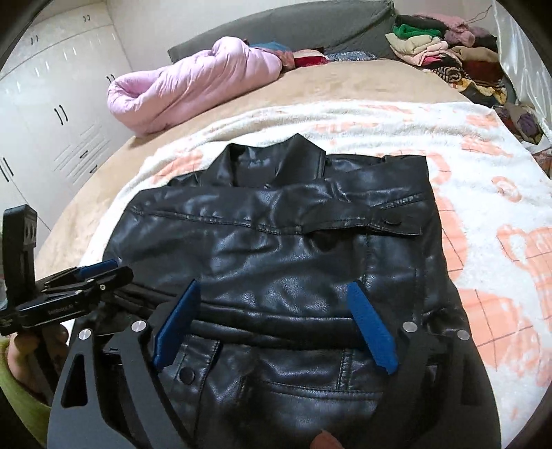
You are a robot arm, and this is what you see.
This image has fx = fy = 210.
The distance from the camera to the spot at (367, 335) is 79mm.
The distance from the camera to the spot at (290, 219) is 204mm.
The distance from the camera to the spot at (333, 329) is 126mm.
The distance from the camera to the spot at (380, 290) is 126mm.
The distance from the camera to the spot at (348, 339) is 127mm.
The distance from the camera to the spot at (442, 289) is 118mm.
